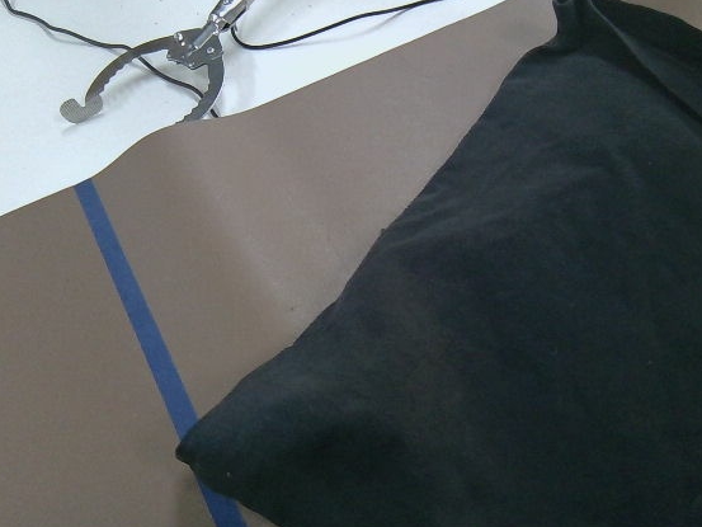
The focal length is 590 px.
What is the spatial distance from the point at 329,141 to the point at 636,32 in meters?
0.191

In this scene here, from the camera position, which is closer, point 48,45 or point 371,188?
point 371,188

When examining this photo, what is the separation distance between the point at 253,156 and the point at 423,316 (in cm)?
13.9

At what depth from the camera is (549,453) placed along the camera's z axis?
0.225 m

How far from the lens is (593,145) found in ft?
1.017

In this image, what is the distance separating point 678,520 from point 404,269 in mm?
145

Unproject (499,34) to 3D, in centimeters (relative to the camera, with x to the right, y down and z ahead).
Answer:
(9.4, -14.4, 37.6)

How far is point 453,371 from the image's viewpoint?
0.808 feet

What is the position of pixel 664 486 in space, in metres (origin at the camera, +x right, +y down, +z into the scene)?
(0.117, 0.083, 0.214)

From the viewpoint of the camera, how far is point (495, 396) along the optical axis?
0.782 feet

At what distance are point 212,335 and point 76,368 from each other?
2.40 inches

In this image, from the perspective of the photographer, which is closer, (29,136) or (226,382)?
(226,382)

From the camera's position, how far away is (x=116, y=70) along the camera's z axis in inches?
20.47

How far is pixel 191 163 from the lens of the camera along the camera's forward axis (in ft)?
1.074

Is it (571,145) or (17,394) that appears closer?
(17,394)

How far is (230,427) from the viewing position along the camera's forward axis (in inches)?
9.07

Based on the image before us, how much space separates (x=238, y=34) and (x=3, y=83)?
0.709ft

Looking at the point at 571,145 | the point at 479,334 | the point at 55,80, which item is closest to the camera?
the point at 479,334

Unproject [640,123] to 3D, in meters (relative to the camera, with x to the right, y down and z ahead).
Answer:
(0.157, -0.076, 0.319)

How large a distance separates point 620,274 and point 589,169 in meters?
0.064

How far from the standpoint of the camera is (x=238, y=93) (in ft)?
1.696

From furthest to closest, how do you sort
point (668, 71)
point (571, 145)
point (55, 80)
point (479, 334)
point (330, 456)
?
point (55, 80) > point (668, 71) > point (571, 145) > point (479, 334) > point (330, 456)

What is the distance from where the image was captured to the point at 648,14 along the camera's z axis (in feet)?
1.128
